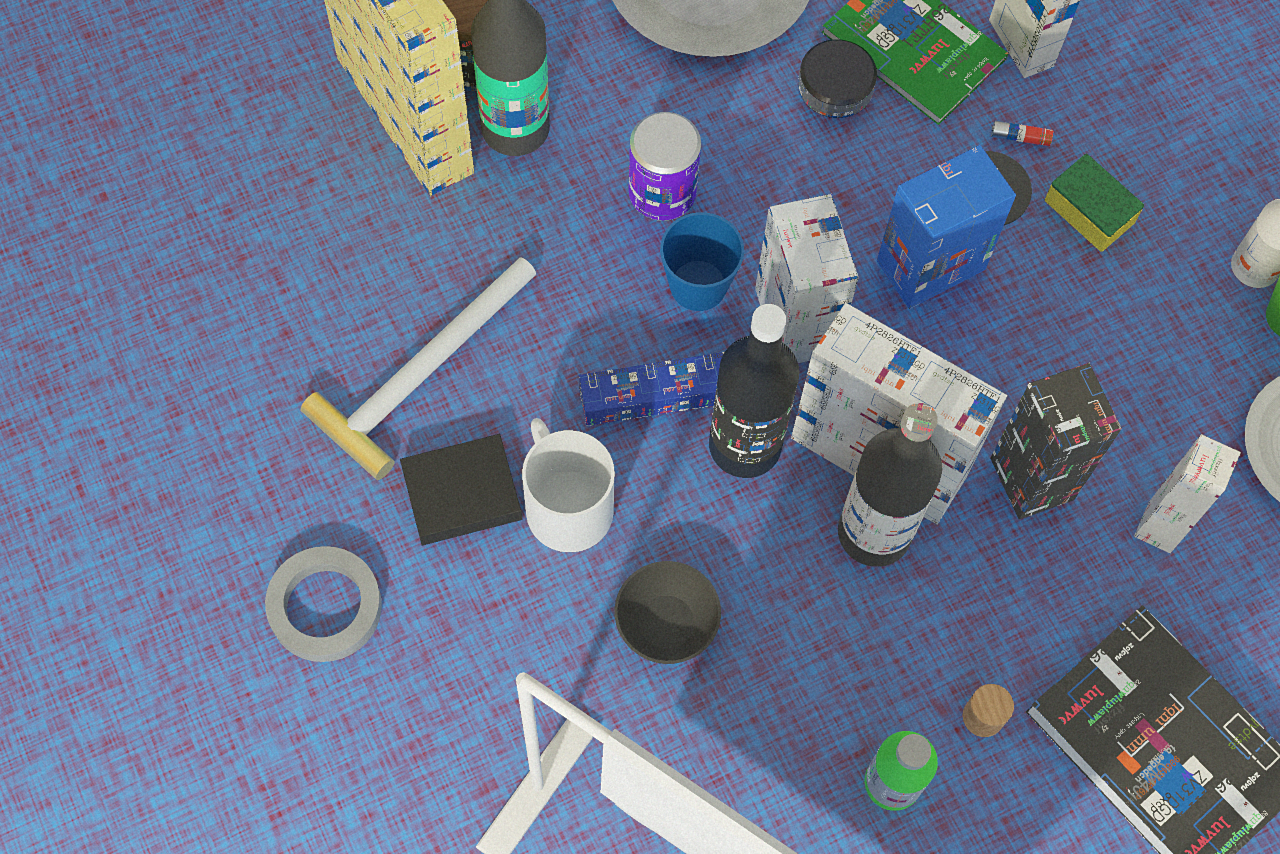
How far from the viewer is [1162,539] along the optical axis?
1.952m

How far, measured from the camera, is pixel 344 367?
203.1cm

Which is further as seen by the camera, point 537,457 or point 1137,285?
point 1137,285

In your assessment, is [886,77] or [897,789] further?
[886,77]

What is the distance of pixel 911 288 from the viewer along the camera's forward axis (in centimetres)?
203.5

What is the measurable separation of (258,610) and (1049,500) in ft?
2.625

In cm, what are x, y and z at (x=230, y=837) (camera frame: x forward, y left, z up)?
(184.5, 38.9, -39.0)

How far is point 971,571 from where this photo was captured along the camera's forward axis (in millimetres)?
1960

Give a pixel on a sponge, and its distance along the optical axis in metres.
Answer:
(1094, 202), 2.077 metres

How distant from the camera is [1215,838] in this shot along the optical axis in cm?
183.3

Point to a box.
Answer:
(877, 394)

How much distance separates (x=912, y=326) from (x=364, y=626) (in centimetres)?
65.6

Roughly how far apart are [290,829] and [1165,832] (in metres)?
0.830

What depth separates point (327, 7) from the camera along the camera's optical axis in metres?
2.073

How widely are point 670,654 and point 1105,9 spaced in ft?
3.006

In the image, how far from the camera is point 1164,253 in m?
2.101

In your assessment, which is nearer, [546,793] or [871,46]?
[546,793]

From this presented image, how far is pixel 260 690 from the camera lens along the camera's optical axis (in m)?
1.899

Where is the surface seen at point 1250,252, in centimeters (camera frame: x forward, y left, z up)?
(204.3, -64.3, 18.4)
